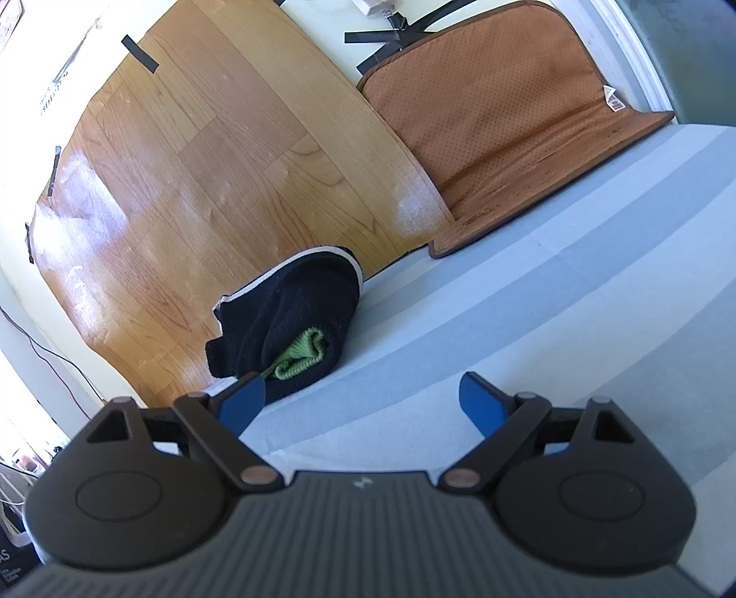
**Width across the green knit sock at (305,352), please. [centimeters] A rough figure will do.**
3 cm

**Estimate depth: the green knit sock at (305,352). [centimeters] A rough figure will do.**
29 cm

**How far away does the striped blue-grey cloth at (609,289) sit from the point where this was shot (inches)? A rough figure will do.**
6 in

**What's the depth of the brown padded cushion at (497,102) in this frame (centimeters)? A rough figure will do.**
37 cm

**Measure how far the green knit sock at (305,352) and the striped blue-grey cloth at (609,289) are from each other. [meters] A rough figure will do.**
0.24 m

